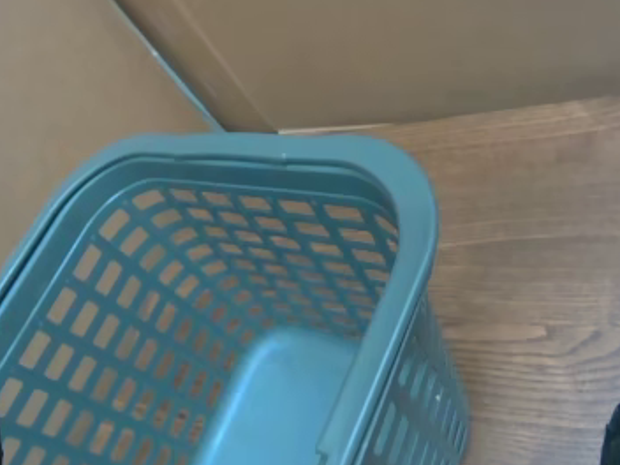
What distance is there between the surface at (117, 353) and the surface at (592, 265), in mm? 407 mm.
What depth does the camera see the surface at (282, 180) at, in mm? 340 mm.
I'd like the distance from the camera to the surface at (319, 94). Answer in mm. 745 mm.
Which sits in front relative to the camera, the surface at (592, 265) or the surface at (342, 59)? The surface at (592, 265).
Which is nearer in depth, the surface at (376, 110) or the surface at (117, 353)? The surface at (117, 353).
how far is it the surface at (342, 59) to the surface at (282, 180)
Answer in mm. 388 mm.
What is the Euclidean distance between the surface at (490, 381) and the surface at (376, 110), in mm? 384 mm.
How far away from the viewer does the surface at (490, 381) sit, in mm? 483 mm.
